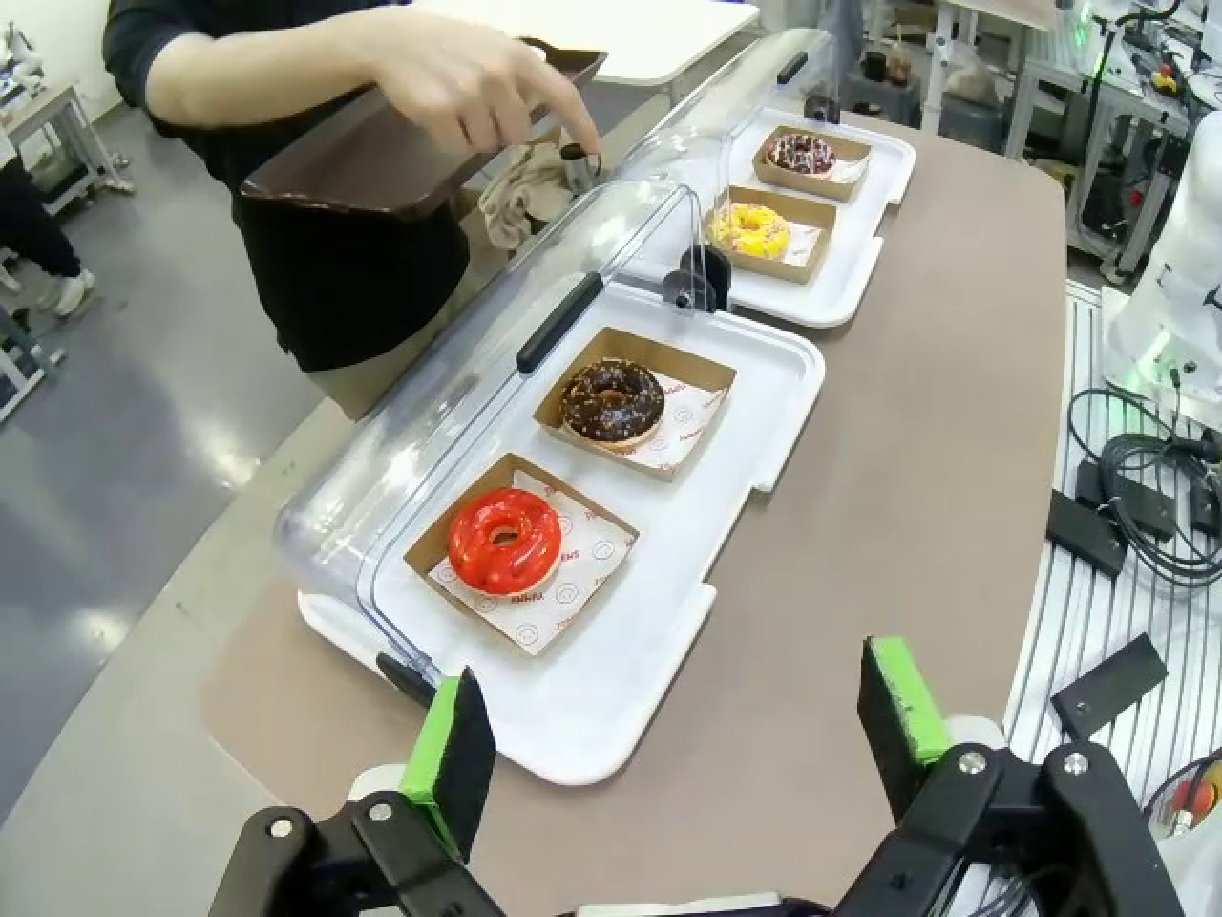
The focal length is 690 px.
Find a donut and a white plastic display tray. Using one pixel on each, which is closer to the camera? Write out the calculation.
Donut: pixel (506, 533), depth ~ 55.9 cm
White plastic display tray: pixel (569, 707), depth ~ 47.8 cm
Depths: 47.8 < 55.9
Answer: white plastic display tray
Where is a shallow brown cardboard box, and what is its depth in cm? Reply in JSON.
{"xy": [707, 373], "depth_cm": 63.9}
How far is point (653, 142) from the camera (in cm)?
61.6
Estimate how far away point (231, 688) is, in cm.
50.0
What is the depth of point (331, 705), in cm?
48.8
